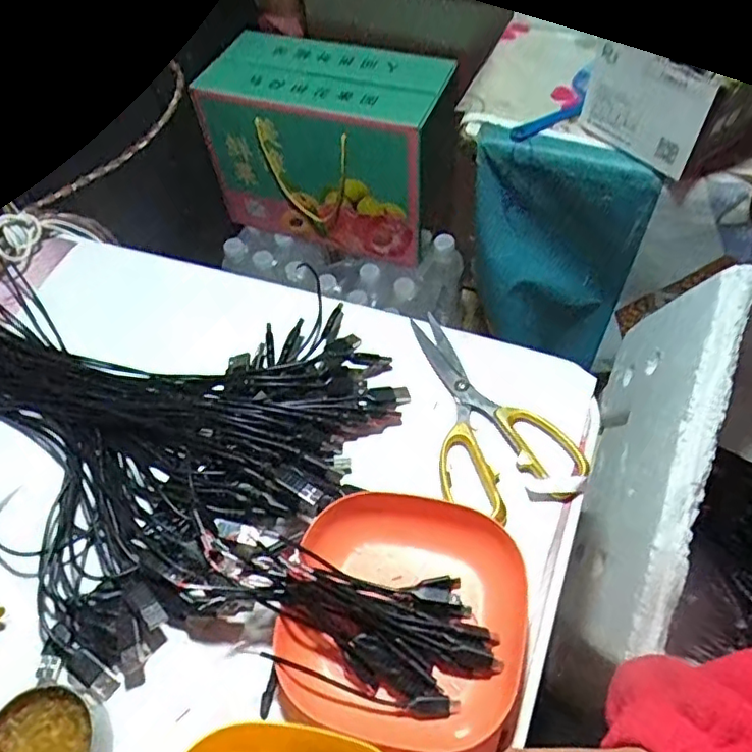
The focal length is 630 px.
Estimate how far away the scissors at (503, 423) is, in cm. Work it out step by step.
Edges: (410, 321), (586, 478)
True span parallel to the image plane: about 17.8 cm
Span in the image = sqrt((586 - 410)^2 + (478 - 321)^2) = 236 px
Depth = focal length * true span / span in the image = 630 * 17.8 / 236 = 47.5 cm
